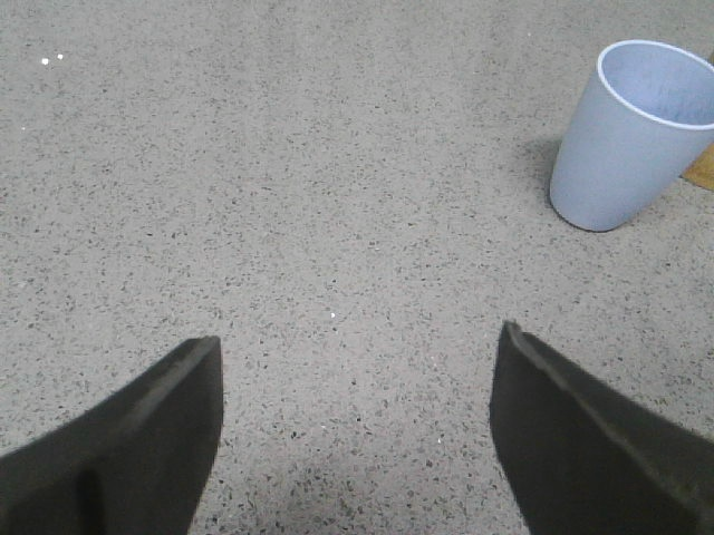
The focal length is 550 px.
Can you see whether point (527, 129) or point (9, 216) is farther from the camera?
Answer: point (527, 129)
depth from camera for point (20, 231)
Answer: approximately 32.9cm
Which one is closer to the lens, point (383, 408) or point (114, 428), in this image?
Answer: point (114, 428)
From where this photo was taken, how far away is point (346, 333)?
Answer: approximately 31.0cm
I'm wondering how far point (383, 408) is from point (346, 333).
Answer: approximately 4.7cm
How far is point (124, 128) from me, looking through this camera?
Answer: approximately 38.9cm
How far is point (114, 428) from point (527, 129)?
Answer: approximately 41.2cm
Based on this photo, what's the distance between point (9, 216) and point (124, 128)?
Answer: approximately 9.7cm
